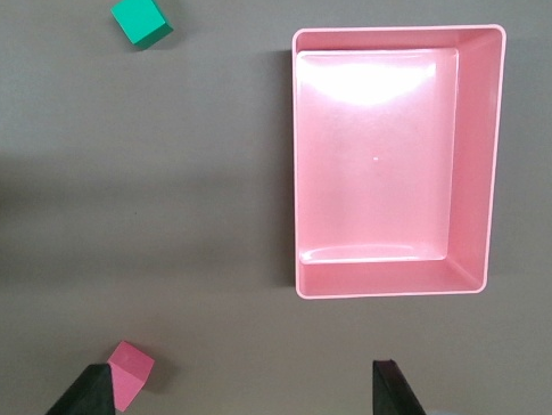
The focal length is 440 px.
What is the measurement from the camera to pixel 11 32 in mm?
572

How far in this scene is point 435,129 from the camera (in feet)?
2.006

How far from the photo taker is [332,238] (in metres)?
0.644

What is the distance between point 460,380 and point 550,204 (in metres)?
0.306

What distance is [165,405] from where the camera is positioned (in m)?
0.702

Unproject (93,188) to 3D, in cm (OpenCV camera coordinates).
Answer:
(-25.9, -2.7, 62.2)

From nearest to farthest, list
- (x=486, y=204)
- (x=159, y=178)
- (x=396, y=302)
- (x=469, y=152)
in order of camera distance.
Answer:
(x=486, y=204) → (x=469, y=152) → (x=159, y=178) → (x=396, y=302)

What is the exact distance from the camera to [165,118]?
60.2 centimetres

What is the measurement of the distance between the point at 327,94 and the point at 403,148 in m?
0.132

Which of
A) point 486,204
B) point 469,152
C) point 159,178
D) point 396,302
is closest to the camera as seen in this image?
point 486,204

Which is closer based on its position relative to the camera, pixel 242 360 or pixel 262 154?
pixel 262 154

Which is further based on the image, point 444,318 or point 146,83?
point 444,318

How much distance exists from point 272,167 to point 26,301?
1.387 ft

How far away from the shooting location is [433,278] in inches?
23.45

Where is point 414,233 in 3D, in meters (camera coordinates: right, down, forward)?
(0.203, 0.037, 0.645)

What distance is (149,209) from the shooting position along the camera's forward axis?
63.0 centimetres

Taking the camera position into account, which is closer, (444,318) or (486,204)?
(486,204)

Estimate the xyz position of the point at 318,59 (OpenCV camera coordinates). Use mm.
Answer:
(56, -196, 586)

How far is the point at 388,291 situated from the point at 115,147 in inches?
16.39

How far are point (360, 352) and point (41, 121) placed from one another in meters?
0.577

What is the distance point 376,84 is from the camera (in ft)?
1.954

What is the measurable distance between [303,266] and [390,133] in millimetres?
224

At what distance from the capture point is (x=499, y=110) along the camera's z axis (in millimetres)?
514
